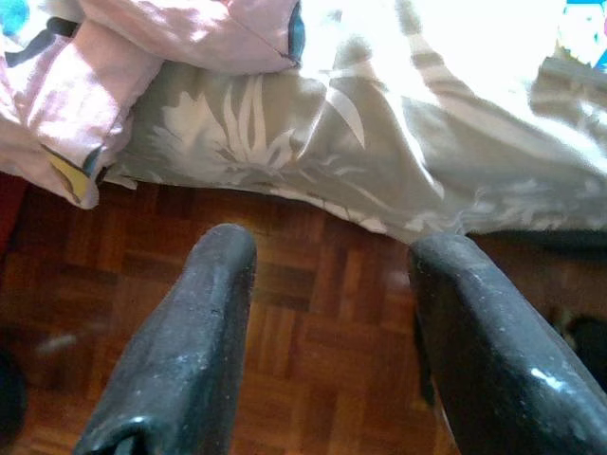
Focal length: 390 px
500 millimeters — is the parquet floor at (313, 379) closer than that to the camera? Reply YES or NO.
NO
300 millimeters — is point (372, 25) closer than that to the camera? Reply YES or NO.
YES
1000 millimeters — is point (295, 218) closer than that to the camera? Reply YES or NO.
YES
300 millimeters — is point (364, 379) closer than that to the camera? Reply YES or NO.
NO
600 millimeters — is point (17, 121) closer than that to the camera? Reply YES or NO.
YES
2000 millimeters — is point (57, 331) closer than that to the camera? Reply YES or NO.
YES
